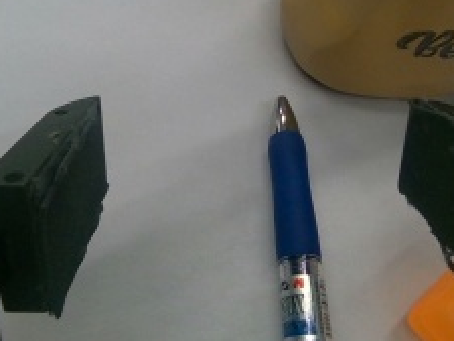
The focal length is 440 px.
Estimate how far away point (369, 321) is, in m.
0.116
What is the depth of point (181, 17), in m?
0.173
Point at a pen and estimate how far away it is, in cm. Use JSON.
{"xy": [309, 337], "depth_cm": 10.3}
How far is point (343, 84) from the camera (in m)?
0.151
